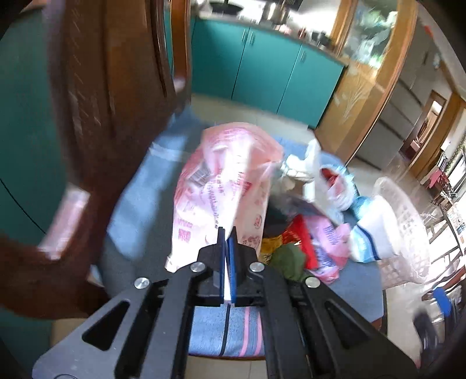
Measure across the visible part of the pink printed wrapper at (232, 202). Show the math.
Actual size ≈ 7.4 cm
Edge pixels: (176, 189), (265, 211)
Size in pixels = √((265 - 176)² + (211 - 189)²) = 92 px
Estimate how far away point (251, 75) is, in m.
1.211
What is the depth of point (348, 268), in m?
0.197
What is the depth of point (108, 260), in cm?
12.0
